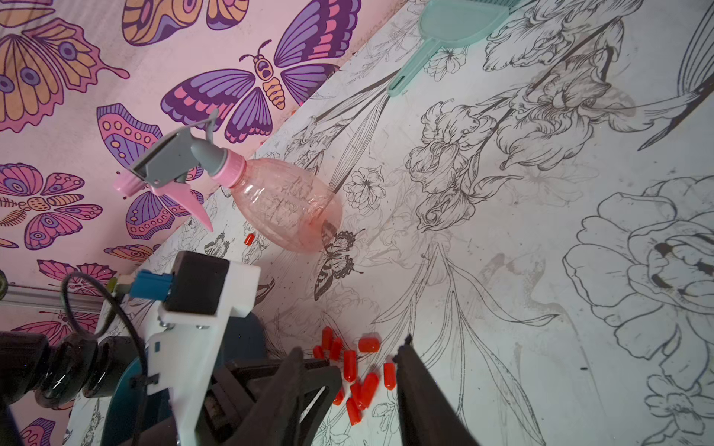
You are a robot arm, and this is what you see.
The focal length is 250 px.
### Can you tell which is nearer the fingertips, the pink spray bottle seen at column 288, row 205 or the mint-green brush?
Closest is the pink spray bottle.

